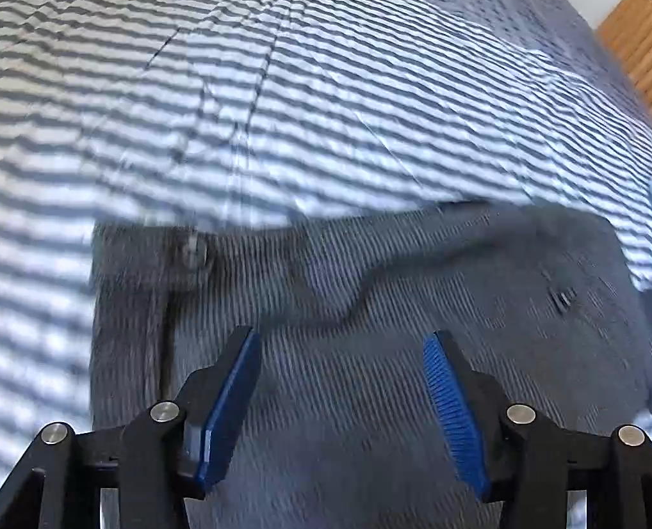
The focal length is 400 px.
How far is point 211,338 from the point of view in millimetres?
202

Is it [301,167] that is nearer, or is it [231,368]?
[231,368]

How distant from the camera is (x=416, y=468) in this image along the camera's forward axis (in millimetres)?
185

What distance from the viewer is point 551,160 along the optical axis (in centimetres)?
40.8

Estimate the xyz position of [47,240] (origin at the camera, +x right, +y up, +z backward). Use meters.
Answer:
(-0.195, 0.012, -0.226)

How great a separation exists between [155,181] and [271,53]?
0.19m

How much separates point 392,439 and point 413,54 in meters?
0.43

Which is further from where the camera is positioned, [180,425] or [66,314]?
[66,314]

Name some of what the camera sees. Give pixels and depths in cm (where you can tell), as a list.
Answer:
- bedspread [149, 65]: 31.2 cm
- dark button [196, 251]

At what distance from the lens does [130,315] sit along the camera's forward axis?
7.68 inches

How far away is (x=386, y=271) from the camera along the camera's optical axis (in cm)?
24.0

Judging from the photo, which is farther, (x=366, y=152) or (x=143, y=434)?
(x=366, y=152)

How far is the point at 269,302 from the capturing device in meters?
0.22

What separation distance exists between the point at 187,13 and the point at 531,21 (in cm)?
81.5

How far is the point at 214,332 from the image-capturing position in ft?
0.67

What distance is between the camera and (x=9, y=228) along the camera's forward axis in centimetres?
21.7

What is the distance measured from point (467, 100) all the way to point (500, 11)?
480 mm

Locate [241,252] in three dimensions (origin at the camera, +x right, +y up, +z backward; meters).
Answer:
(-0.049, 0.006, -0.226)
